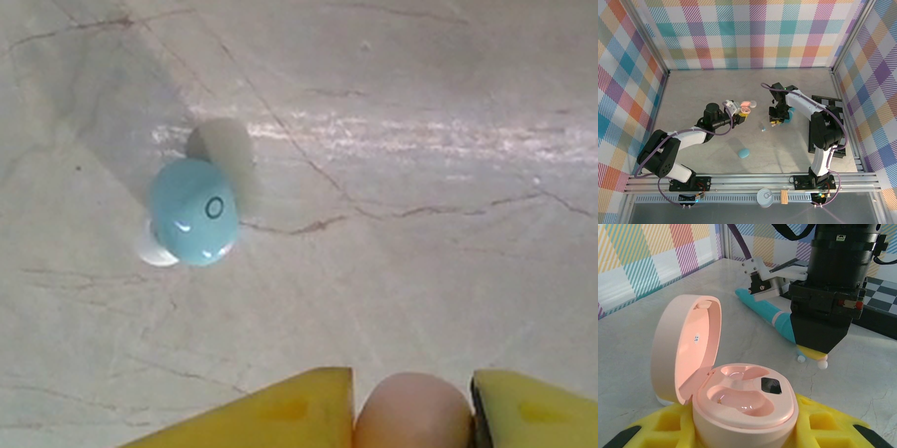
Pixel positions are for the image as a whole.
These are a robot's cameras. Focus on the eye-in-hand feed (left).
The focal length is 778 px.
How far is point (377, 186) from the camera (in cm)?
14.9
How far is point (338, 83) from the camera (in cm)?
14.0
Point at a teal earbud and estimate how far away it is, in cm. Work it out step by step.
Position in the image: (194, 214)
Edges: (194, 158), (194, 265)
Apparent size = 265 - 158 = 107 px
Physical size: about 2.1 cm
Distance = focal length * physical size / apparent size = 778 * 2.1 / 107 = 15.3 cm
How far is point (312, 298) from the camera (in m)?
0.167
